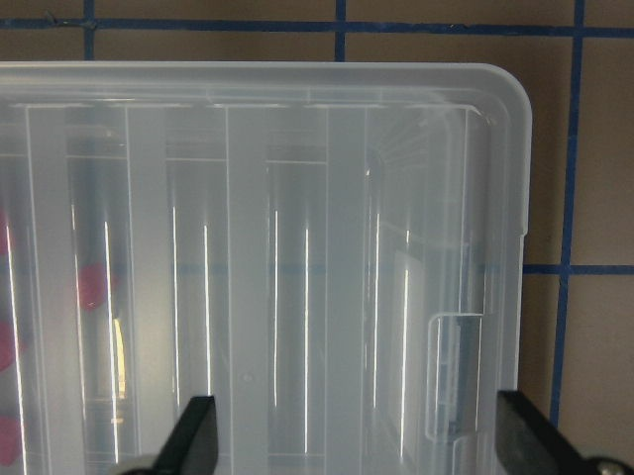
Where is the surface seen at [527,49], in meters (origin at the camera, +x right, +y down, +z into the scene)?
(0.208, -0.188, 0.460)

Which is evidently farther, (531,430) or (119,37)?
(119,37)

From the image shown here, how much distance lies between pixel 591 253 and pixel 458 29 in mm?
270

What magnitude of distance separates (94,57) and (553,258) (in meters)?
0.506

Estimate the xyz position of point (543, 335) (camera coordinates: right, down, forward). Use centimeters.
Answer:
(23.9, 10.5, 49.0)

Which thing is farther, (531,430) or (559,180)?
(559,180)

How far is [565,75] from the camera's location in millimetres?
463

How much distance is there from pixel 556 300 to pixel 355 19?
356 millimetres

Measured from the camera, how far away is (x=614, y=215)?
0.480 metres

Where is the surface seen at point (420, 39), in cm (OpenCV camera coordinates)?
(10.0, -19.7, 45.6)

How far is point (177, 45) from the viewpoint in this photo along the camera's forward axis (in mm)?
449

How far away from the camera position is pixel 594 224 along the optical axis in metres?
0.480

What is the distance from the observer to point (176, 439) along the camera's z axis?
118 millimetres

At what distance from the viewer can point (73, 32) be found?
1.462ft

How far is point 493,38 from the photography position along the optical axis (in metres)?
0.458

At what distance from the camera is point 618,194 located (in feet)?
1.567

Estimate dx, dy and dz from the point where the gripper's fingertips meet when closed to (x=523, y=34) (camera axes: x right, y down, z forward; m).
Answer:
(0.192, -0.261, 0.298)

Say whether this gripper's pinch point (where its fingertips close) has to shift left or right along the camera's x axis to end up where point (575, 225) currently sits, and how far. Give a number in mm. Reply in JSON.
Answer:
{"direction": "right", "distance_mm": 255}

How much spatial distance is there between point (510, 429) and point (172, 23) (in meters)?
0.455

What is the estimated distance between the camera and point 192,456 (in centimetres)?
12.0

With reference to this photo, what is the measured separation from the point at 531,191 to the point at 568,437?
10.82 inches

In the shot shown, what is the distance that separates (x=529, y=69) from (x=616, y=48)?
9.2cm

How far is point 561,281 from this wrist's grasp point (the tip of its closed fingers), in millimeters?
406

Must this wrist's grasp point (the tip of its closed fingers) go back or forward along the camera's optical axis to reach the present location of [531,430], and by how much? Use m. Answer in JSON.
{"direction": "back", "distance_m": 0.040}

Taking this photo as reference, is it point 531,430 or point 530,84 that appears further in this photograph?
point 530,84
